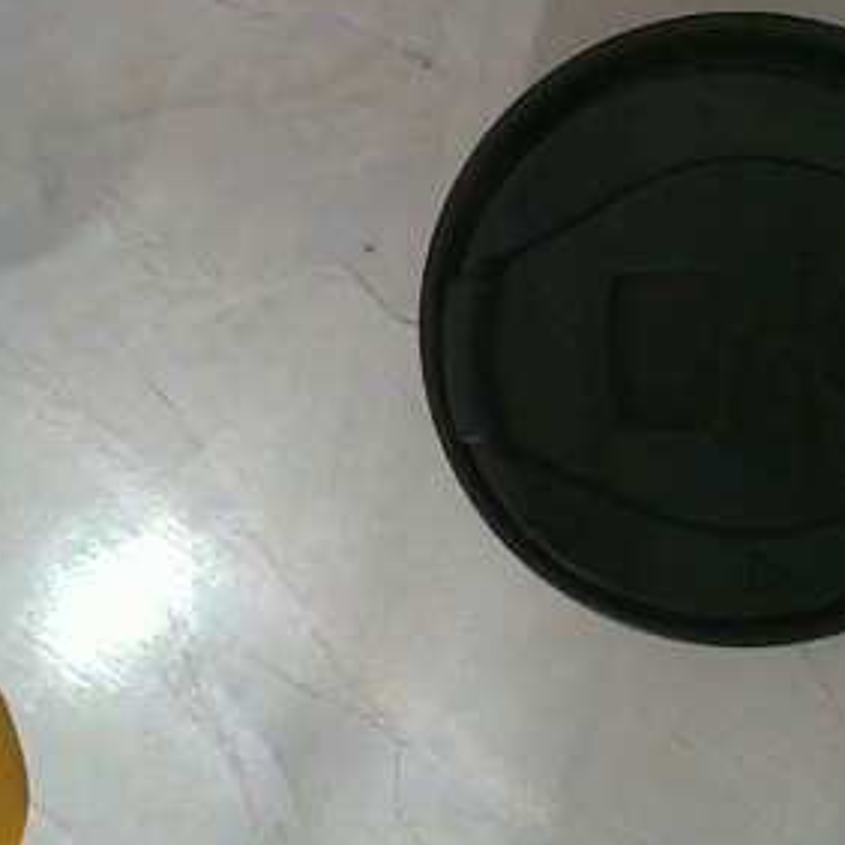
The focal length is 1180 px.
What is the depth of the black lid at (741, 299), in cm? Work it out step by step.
Real span ≈ 8.5 cm
Opposite edges: (741, 16), (741, 642)
Span in pixels = 642 - 16 = 626 px
Depth = focal length · real span / span in pixels = 1180 · 8.5 / 626 = 16.0 cm
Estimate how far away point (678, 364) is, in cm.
15.4
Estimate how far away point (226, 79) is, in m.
0.250
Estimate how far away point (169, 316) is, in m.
0.254
